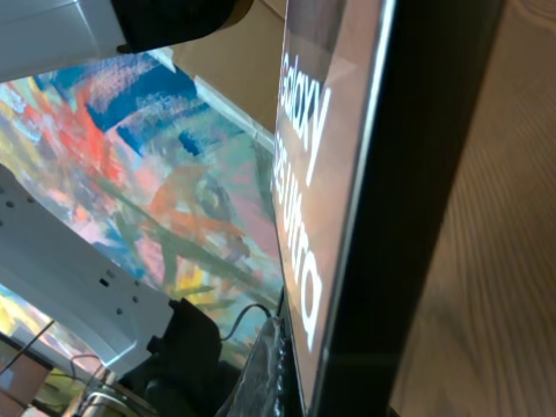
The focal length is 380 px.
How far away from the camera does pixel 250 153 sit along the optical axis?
89.3cm

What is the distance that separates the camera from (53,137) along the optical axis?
0.998 meters

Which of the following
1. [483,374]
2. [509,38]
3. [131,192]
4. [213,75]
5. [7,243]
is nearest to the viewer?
[483,374]

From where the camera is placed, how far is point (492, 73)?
18.40 inches

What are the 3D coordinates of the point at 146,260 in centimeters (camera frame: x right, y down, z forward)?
(-41.6, 16.4, 120.4)

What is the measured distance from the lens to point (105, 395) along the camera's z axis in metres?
0.308

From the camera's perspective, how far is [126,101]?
887 mm

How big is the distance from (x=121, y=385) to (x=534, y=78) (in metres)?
0.502

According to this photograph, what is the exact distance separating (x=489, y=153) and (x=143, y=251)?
3.438 ft

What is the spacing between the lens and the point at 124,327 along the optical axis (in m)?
0.316

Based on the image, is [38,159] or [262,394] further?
[38,159]

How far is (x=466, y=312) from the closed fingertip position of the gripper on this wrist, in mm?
241

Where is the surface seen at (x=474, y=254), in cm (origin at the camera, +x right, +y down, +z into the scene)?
(16.6, 3.9, 31.2)

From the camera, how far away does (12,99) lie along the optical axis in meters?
0.961

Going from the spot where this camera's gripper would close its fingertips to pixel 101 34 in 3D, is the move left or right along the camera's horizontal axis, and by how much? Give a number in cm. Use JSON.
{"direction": "left", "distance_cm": 8.8}

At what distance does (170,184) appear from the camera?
100.2 centimetres

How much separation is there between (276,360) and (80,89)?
1.001 metres

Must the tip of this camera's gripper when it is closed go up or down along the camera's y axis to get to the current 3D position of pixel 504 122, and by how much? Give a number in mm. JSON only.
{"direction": "up", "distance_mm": 126}

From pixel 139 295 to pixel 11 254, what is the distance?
10.3 cm

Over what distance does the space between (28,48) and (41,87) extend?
34.82 inches

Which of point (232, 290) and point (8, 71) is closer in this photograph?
point (8, 71)

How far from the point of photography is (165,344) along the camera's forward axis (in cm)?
33.5

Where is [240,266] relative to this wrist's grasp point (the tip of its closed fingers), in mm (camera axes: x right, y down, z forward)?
(-113, 140, 1030)

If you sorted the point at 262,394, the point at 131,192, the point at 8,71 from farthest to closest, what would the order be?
1. the point at 131,192
2. the point at 8,71
3. the point at 262,394

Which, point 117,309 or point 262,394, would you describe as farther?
point 117,309

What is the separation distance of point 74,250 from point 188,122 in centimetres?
61.7

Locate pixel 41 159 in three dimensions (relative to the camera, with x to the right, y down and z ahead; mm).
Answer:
(-656, -137, 1052)
